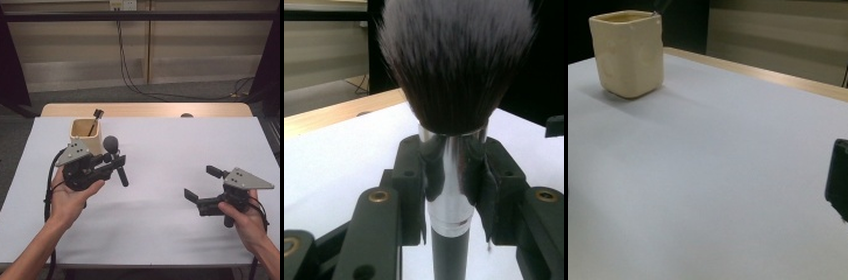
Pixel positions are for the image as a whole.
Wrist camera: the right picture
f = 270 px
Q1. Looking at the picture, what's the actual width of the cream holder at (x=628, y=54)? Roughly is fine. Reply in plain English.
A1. Probably around 9 centimeters.

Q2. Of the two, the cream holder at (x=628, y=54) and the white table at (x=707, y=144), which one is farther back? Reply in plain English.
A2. Farther: the cream holder

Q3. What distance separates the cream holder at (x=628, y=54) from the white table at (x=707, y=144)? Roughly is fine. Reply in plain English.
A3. 16 centimeters or so.

